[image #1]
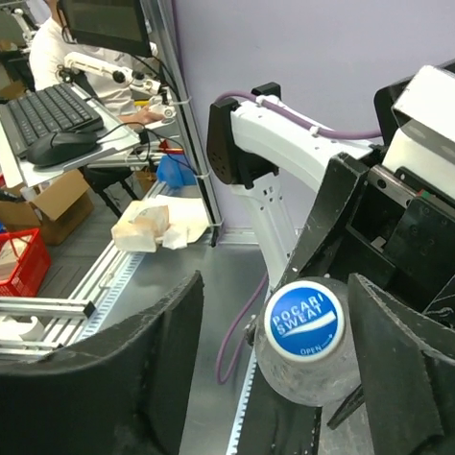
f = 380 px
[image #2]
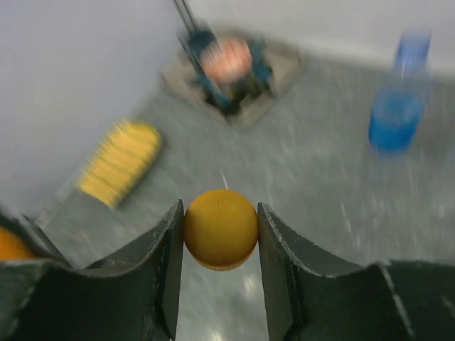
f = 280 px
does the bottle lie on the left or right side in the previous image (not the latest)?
right
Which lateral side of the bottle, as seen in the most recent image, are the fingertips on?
left
